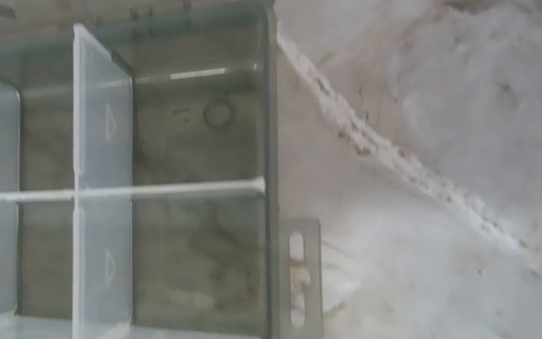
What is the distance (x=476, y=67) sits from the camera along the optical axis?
0.189 metres

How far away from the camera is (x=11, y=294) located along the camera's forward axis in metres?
0.169

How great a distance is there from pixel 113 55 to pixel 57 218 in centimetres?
8.8

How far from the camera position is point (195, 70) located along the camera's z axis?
0.187 metres

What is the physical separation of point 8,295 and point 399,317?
0.197 m

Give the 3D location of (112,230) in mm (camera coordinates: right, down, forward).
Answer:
(-72, 26, 153)

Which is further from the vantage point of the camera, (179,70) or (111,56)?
(179,70)

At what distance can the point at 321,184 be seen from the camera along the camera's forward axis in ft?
0.601

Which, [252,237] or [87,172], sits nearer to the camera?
[87,172]

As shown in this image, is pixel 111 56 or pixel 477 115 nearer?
pixel 111 56

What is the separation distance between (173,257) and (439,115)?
5.30 inches

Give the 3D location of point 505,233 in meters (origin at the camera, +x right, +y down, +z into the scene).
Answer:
(0.093, 0.027, 0.180)

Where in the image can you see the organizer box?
[269, 167]

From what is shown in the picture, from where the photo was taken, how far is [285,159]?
18.5cm

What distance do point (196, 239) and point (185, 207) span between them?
16 mm

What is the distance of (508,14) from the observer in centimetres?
19.2

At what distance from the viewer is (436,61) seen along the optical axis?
19.0 cm

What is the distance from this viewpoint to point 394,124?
0.187 meters
